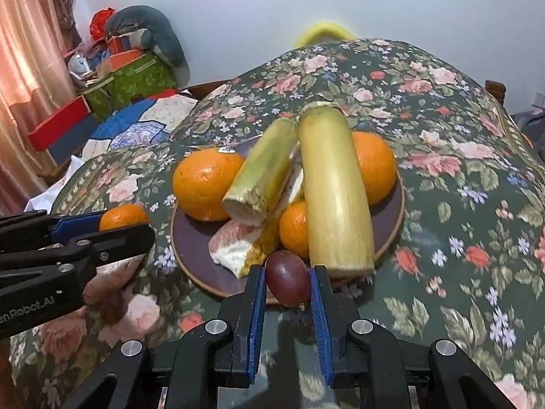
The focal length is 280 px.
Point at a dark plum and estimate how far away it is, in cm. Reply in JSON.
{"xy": [288, 277], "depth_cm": 11.2}
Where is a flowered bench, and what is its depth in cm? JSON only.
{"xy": [493, 224], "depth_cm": 17.8}
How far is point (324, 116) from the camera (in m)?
0.167
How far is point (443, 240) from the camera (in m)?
0.175
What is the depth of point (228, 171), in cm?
20.3
